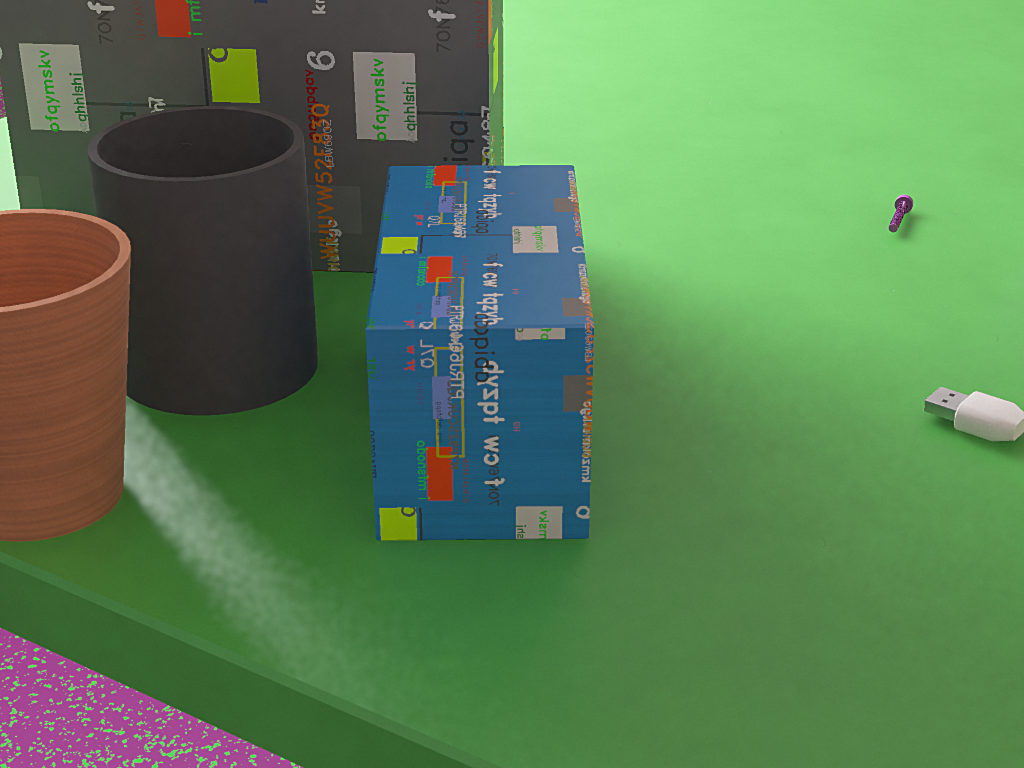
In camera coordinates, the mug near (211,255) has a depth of 54.1 centimeters.
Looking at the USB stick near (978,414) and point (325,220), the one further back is point (325,220).
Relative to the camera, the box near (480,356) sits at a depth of 47.2 centimeters.
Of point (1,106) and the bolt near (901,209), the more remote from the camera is point (1,106).
